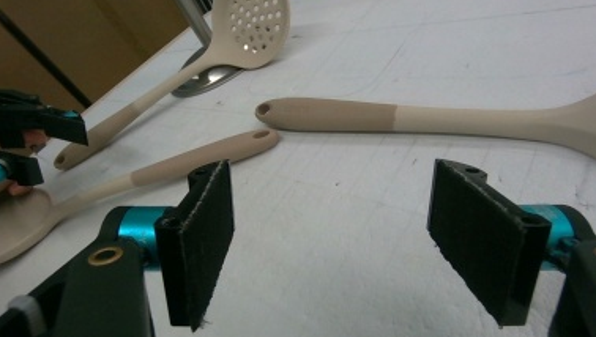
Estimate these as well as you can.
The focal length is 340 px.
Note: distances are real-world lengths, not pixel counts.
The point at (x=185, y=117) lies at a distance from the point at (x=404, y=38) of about 225 mm.
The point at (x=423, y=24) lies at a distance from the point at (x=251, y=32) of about 178 mm.
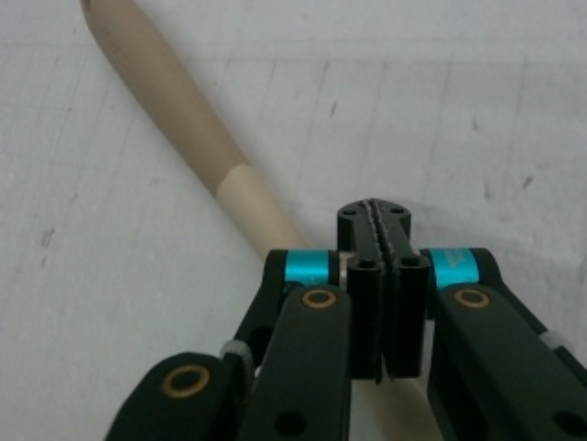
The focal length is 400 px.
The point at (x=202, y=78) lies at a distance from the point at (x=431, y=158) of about 90 mm.
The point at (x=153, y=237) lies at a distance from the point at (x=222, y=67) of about 66 mm.
